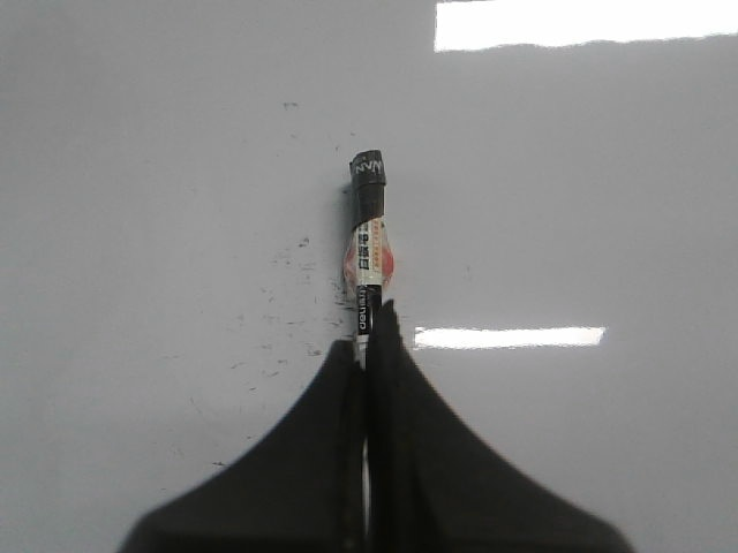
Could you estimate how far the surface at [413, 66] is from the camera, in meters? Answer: 0.374 m.
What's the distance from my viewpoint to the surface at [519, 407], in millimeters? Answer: 328 mm.
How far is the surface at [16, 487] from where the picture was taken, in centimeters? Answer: 32.1 cm.
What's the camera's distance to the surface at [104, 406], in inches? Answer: 13.0 in.
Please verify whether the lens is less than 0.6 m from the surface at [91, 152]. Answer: Yes.
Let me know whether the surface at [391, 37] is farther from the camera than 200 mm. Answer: Yes.
